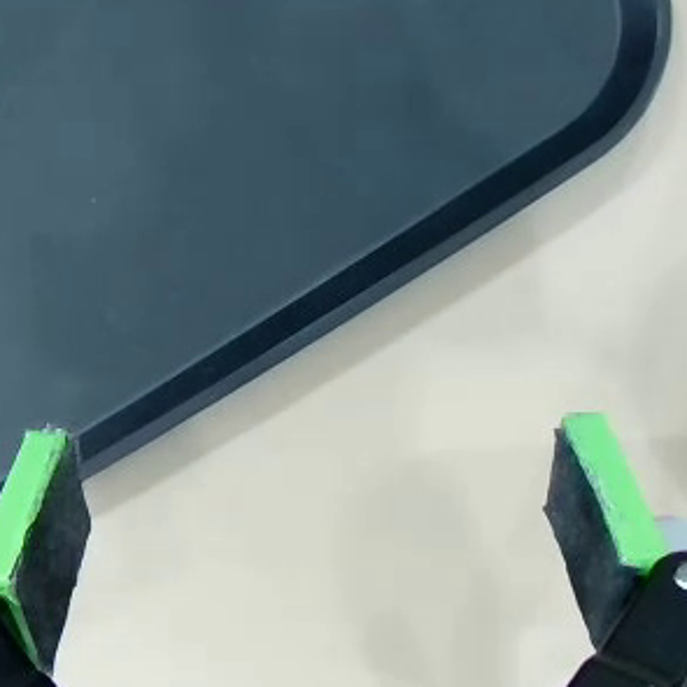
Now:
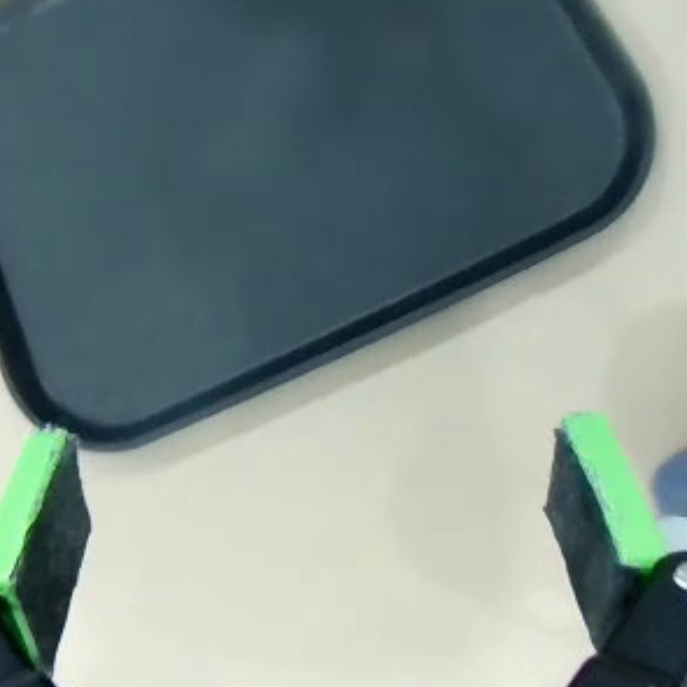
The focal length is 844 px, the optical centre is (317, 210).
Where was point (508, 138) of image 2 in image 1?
[453, 25]
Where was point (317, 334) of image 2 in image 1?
[200, 352]
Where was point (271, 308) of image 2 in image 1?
[128, 321]
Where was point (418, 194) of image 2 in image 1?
[326, 123]
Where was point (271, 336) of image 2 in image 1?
[133, 362]
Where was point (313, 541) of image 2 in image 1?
[238, 646]
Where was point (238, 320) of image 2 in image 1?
[84, 343]
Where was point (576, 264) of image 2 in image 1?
[575, 202]
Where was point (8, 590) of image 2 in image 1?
on the gripper
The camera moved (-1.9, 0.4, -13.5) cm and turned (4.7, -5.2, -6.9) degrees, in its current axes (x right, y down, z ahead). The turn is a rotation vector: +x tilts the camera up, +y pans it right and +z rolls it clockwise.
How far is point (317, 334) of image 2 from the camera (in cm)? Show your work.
In image 1: (200, 352)
Lens distortion: small
With the camera's turn undone = (200, 352) rotated by (-4.7, 5.2, 6.9) degrees = (255, 412)
Parallax in y = 412 - 334 = 78 px
Pixels from centre = 412 - 210 = 202 px
Depth = (focal length * move down - pixels from centre * move ahead) / parallax = (844 * 0.4 - 202 * (-13.5)) / 78 = (337.6 - (-2727)) / 78 = 3064.6 / 78 = 39.3 cm
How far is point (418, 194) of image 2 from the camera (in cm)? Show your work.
In image 1: (326, 123)
Lens distortion: small
With the camera's turn undone = (326, 123) rotated by (-4.7, 5.2, 6.9) degrees = (409, 198)
Parallax in x = 409 - 418 = -9 px, too small to triangulate
Estimated depth: about 39.6 cm
